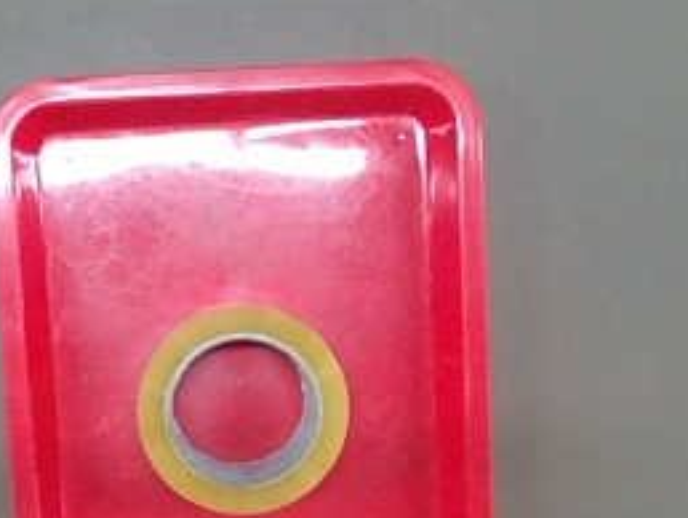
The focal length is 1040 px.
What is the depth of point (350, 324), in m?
0.591
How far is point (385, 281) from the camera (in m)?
0.589
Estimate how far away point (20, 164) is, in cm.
56.0
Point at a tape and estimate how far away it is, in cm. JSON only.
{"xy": [257, 487], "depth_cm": 55.0}
